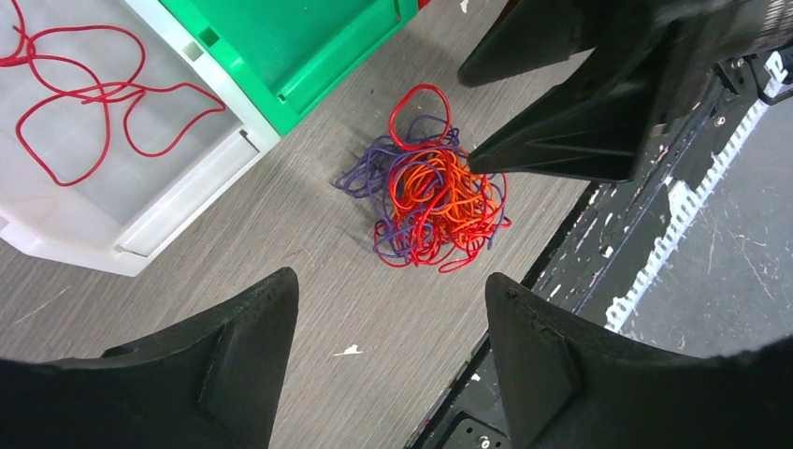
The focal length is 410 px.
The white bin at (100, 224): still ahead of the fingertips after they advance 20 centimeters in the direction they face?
no
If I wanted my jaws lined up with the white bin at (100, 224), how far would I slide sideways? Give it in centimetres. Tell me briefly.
It's 16.6 centimeters to the left.
